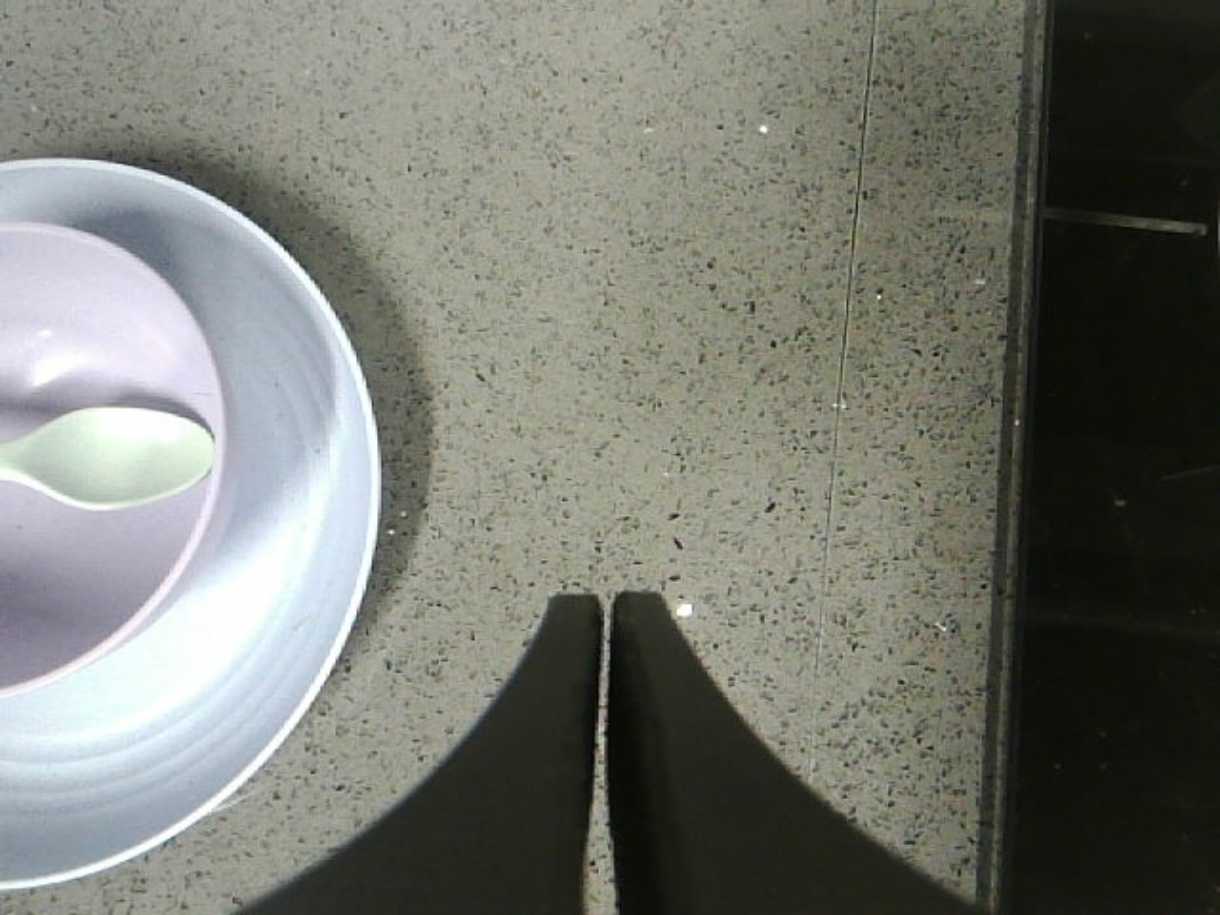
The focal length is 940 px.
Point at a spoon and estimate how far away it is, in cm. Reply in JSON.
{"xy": [100, 458], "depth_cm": 30.6}
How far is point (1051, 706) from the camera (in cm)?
29.5
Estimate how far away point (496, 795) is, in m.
0.07
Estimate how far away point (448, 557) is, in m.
0.31
